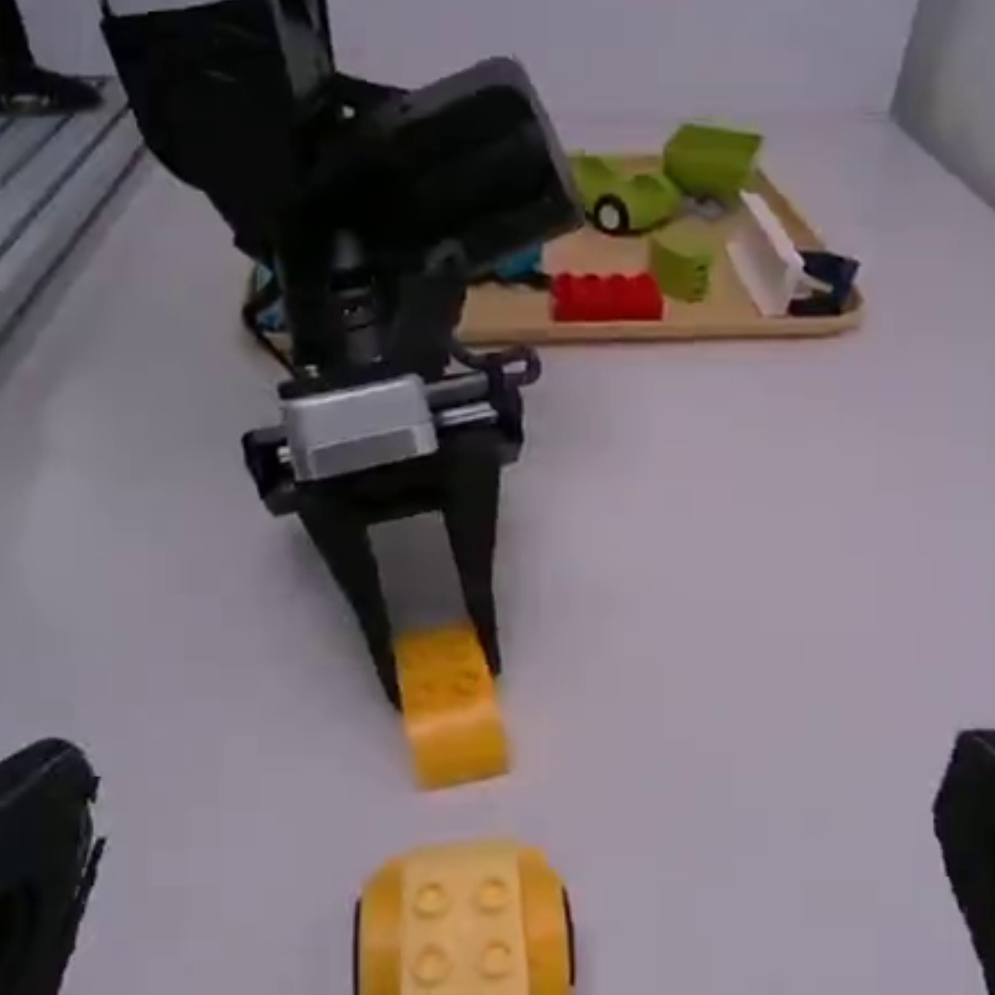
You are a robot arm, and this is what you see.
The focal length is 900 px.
how long is the thing, the held block at <449, 709>
(Unit: millimeters)
55 mm.
how wide the held block at <449, 709> is? (Unit: millimeters)
33 mm.
what depth is the held block at <449, 709> at
(Unit: millimeters)
302 mm.
